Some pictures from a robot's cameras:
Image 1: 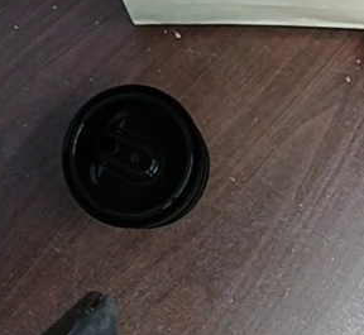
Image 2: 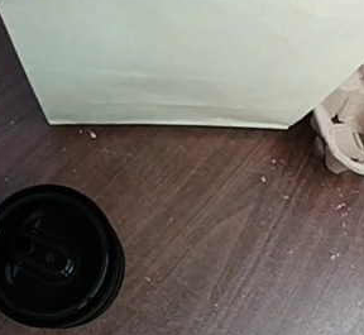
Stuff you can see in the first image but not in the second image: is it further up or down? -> down
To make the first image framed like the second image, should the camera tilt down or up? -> up
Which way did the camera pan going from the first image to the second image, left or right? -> right
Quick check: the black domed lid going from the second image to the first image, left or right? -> right
